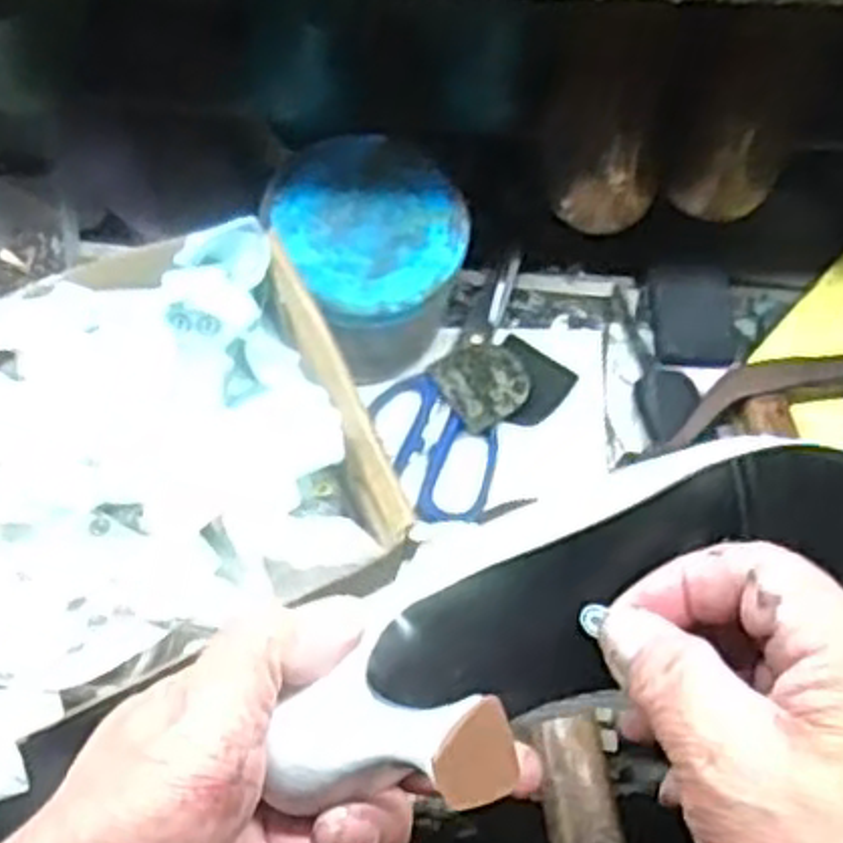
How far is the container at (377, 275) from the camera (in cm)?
64.5
